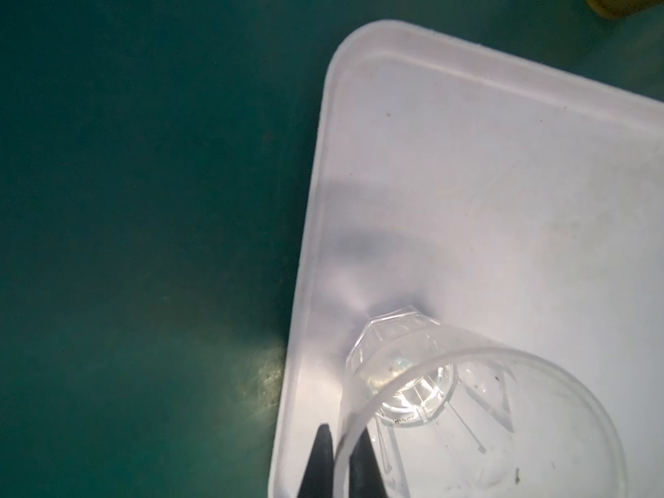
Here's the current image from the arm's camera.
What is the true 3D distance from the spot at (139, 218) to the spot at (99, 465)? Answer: About 12.8 cm.
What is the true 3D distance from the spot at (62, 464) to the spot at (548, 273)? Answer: About 29.8 cm.
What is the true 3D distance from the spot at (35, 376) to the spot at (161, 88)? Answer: About 15.1 cm.
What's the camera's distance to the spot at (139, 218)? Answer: Looks like 14.6 cm.
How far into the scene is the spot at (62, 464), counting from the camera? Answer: Looks like 14.5 cm.
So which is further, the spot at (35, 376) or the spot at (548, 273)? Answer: The spot at (548, 273) is the more distant one.
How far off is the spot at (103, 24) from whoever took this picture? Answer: The depth is 14.2 cm.
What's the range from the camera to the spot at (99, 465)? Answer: Depth: 14.7 cm.
